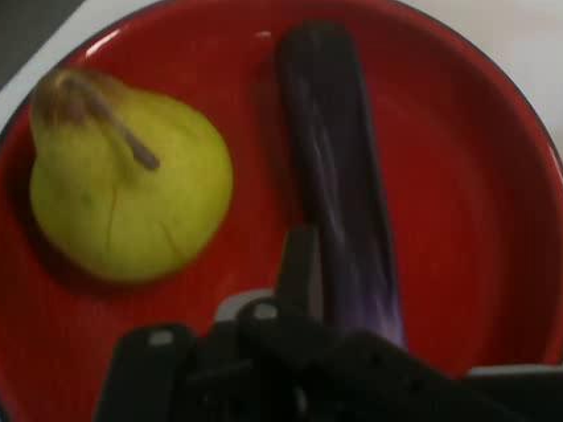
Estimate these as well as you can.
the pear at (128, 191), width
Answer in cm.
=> Just about 7.4 centimetres.
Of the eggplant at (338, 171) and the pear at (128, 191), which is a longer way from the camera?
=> The eggplant is the farther one.
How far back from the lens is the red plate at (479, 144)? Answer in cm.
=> It's about 37.0 centimetres away.
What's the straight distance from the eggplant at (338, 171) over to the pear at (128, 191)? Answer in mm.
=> ~88 millimetres
